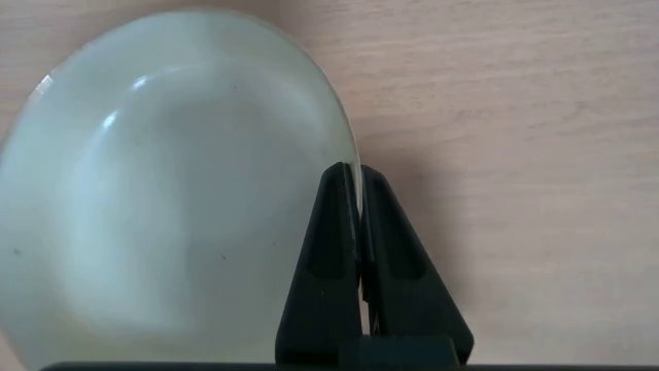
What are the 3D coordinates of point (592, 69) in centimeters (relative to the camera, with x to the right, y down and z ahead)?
(10.1, -4.5, 12.8)

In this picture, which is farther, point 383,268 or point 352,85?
point 352,85

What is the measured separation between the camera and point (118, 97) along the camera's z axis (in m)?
0.150

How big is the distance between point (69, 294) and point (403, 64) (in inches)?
6.82

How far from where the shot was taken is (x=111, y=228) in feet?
0.507

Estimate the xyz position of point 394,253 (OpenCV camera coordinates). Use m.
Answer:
(0.017, 0.018, 0.088)

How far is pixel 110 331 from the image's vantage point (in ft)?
0.472

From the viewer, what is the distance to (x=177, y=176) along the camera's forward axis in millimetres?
152

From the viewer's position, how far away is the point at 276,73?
5.35 inches

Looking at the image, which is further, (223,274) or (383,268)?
(223,274)

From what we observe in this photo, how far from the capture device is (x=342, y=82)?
0.141m

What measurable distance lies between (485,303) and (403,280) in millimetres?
68

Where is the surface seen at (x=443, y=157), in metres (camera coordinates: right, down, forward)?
(0.046, -0.011, 0.134)

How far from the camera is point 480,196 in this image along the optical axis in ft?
0.428

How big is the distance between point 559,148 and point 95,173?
199 mm

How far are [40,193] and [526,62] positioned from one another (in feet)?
0.695

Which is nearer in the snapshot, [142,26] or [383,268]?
[383,268]

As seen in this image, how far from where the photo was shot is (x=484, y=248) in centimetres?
12.9

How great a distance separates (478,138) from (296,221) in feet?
0.266

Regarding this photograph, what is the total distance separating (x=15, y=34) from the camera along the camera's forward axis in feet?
0.557

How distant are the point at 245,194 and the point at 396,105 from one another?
0.075m
